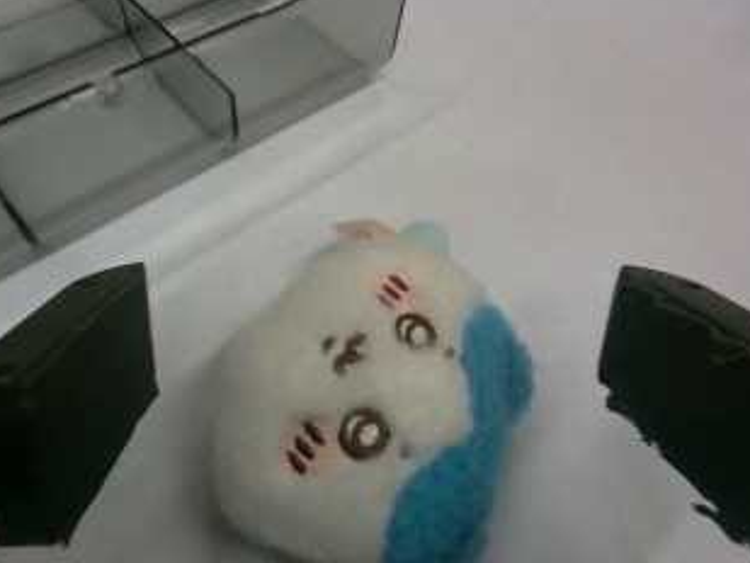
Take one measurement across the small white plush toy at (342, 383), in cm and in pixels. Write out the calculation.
True size ≈ 5.3 cm
Edge pixels: (229, 349), (510, 435)
Apparent size = √((510 - 229)² + (435 - 349)²) = 294 px
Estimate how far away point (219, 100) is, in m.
0.13
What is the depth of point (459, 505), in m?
0.09
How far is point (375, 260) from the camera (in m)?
0.10
